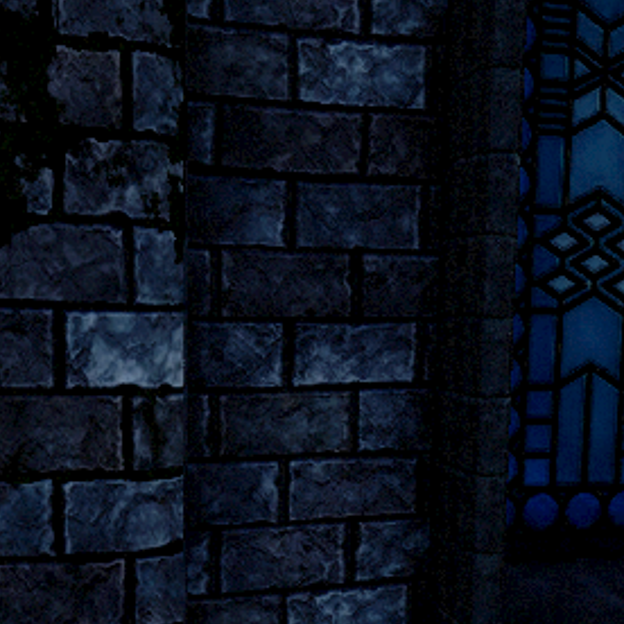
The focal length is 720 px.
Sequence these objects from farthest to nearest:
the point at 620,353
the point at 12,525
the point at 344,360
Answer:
the point at 620,353
the point at 344,360
the point at 12,525

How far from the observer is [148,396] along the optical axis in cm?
165

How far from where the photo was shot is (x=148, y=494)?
5.40 ft

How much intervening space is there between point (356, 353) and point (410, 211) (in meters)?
0.42

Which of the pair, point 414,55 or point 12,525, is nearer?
point 12,525

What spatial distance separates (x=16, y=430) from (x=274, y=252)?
30.2 inches

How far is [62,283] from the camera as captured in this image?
163 cm

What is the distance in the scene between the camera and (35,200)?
162 cm

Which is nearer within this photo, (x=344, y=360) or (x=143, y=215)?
(x=143, y=215)

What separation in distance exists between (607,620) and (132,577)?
4.73 feet

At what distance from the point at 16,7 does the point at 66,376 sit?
77 centimetres

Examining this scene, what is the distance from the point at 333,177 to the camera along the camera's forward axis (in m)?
1.98

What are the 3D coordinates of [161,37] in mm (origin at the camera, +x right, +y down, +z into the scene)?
(-316, -584, 1664)

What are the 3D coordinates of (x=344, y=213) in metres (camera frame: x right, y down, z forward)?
(0.10, -0.26, 1.99)

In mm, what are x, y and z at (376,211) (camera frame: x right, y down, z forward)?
(184, -266, 1998)

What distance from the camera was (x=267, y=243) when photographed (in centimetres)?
196

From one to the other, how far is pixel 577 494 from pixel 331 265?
1338 millimetres

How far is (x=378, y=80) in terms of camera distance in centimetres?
200

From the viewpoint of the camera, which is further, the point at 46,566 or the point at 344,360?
the point at 344,360

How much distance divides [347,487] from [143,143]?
40.4 inches

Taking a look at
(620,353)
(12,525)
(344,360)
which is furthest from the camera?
(620,353)

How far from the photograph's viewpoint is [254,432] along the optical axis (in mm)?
1959

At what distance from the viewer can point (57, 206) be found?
163 cm
